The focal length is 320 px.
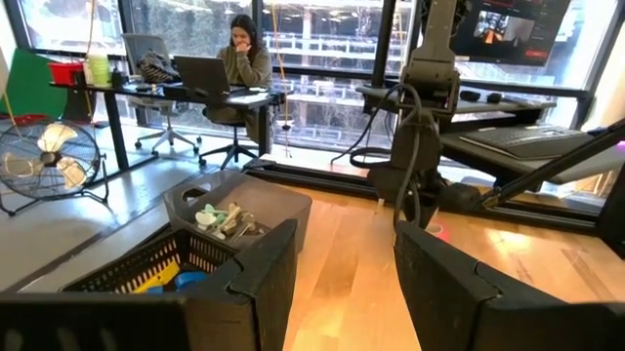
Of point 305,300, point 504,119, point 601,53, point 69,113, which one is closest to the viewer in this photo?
point 305,300

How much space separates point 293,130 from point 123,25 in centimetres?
203.5

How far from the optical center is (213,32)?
3.13m

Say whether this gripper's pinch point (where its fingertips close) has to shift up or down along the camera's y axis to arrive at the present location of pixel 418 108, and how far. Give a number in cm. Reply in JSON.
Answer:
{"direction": "up", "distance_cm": 10.9}

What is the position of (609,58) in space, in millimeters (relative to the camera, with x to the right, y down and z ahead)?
(2486, -1012, 2648)

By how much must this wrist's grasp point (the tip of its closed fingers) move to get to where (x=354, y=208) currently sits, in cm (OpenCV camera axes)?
(6.7, 4.0, 52.7)

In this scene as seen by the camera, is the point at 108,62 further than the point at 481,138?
Yes

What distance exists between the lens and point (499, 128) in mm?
991

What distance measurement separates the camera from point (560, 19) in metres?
1.15

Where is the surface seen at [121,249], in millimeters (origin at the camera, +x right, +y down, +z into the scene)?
(-1078, 392, 1743)

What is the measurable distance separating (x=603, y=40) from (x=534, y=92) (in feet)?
1.96

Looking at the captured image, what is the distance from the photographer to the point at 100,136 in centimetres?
313.2

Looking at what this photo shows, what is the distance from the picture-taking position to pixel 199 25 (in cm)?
313.1

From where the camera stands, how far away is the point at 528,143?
82.6 centimetres

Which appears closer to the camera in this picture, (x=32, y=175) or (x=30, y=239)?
(x=30, y=239)

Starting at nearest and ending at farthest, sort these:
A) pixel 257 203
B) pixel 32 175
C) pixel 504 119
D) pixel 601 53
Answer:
pixel 257 203, pixel 504 119, pixel 32 175, pixel 601 53

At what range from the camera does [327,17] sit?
2.94 metres

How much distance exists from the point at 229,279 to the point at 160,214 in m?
2.29

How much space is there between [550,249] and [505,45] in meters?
0.82

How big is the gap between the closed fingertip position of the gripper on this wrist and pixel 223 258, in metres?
0.34

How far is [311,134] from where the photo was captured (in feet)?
11.03

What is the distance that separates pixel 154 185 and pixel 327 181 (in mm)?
2199

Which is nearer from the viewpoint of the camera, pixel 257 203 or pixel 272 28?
pixel 257 203

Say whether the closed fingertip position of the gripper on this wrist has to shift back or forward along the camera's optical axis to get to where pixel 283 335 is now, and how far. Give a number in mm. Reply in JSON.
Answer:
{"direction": "back", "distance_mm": 23}

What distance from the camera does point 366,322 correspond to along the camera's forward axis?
0.37 m

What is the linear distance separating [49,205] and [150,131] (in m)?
1.49

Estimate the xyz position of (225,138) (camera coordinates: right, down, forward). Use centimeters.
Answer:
(-98.7, -43.4, 345.1)
